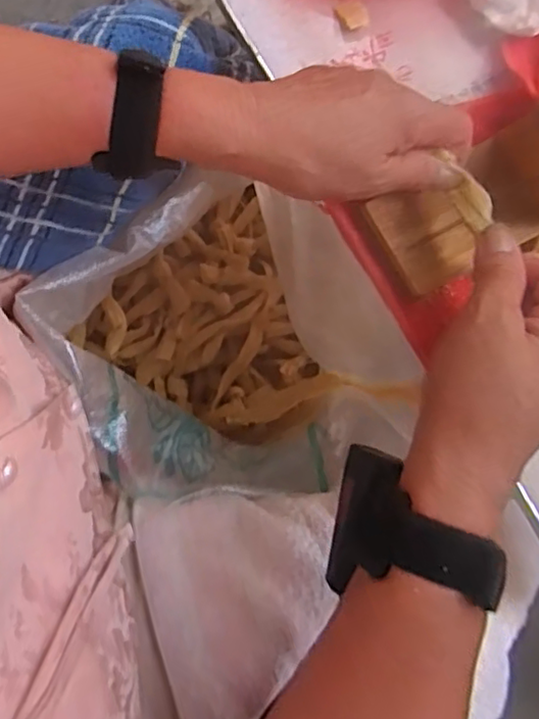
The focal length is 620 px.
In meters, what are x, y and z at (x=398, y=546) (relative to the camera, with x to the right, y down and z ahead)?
(0.050, 0.070, 0.292)

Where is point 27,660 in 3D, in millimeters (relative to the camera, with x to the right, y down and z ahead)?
(-86, 100, 237)

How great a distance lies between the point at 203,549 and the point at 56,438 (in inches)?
6.01

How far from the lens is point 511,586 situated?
0.427 metres

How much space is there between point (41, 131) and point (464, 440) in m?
0.225

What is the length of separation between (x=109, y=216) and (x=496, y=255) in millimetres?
250

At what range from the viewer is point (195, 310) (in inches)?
25.24

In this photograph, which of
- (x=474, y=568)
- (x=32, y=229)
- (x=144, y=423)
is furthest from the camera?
(x=144, y=423)

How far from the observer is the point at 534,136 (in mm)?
323

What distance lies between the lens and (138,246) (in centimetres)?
43.4

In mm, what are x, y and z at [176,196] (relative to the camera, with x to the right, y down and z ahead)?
(-72, -127, 459)

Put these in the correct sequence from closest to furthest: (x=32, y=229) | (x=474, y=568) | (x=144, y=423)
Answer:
(x=474, y=568) < (x=32, y=229) < (x=144, y=423)

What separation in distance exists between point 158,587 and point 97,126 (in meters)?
0.279

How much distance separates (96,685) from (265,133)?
0.746 ft

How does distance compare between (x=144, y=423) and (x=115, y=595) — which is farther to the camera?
(x=144, y=423)

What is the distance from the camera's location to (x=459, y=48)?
14.96 inches

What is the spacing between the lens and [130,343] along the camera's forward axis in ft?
2.061

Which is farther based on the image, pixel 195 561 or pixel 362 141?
pixel 195 561

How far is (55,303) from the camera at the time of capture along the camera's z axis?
0.456 metres

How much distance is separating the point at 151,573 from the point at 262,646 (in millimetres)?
77

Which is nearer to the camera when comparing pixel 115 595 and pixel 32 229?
pixel 115 595

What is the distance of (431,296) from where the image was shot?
1.214 ft

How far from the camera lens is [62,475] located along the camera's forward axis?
0.300 m
